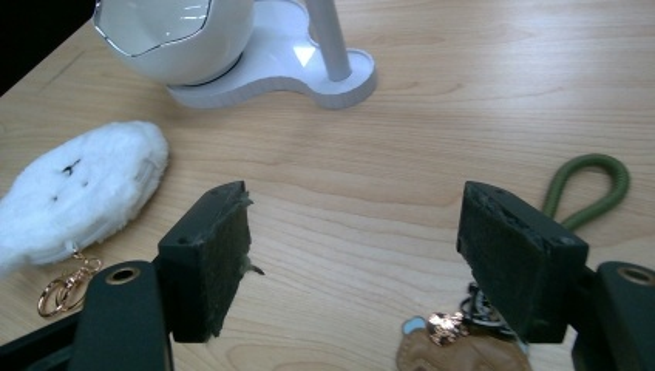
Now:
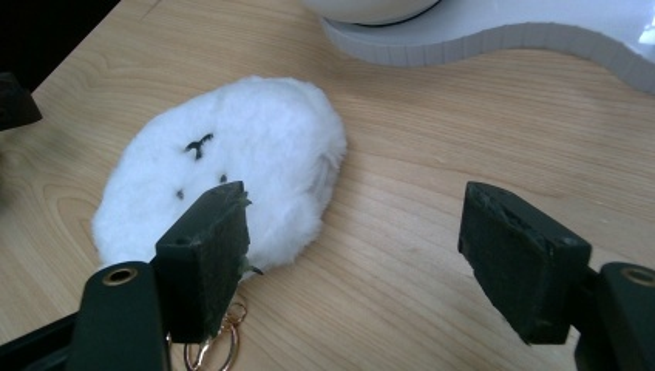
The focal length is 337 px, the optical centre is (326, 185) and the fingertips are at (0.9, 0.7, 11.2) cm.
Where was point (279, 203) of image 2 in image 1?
[113, 185]
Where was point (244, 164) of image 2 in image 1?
[98, 171]
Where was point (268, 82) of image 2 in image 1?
[120, 124]
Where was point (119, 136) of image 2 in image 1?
[13, 178]
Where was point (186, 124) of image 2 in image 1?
[62, 156]
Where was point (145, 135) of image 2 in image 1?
[31, 167]
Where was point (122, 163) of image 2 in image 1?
[13, 186]
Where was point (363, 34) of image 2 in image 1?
[188, 91]
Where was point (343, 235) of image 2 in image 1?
[165, 207]
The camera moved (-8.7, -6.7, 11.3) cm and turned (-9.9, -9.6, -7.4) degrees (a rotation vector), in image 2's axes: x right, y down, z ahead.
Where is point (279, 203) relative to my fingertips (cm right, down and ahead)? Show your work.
In image 1: (113, 185)
Lens distortion: small
Without the rotation = (113, 185) rotated by (9.9, 9.6, 7.4) degrees = (187, 106)
Shift in y = 106 - 203 = -97 px
Pixels from centre = 106 - 185 = -79 px
Depth = (focal length · move down - pixels from centre · move ahead) / shift = (337 · (-6.7) - (-79) · 11.3) / (-97) = (-2257.9 - (-892.7)) / (-97) = -1365.2 / (-97) = 14.1 cm
Right of the camera = (x - centre x) · depth / focal length = (279 - 326) · 14.1 / 337 = -2.0 cm
Down from the camera = (y - centre y) · depth / focal length = (203 - 185) · 14.1 / 337 = 0.8 cm
From the fingertips = (right, down, depth) - fingertips = (-2.0, 0.8, 14.1) - (0.9, 0.7, 11.2) = (-2.9, 0.1, 2.9) cm
Would closing now pinch that exact spot? no
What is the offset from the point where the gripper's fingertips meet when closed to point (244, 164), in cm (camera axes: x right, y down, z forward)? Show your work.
In image 1: (98, 171)
Lens distortion: small
Without the rotation = (98, 171) rotated by (9.9, 9.6, 7.4) degrees = (174, 91)
Shift in y = 91 - 164 = -73 px
Pixels from centre = 91 - 185 = -94 px
Depth = (focal length · move down - pixels from centre · move ahead) / shift = (337 · (-6.7) - (-94) · 11.3) / (-73) = (-2257.9 - (-1062.2)) / (-73) = -1195.7 / (-73) = 16.4 cm
Right of the camera = (x - centre x) · depth / focal length = (244 - 326) · 16.4 / 337 = -4.0 cm
Down from the camera = (y - centre y) · depth / focal length = (164 - 185) · 16.4 / 337 = -1.0 cm
From the fingertips = (right, down, depth) - fingertips = (-4.0, -1.0, 16.4) - (0.9, 0.7, 11.2) = (-4.9, -1.7, 5.2) cm
Would closing now pinch that exact spot? no
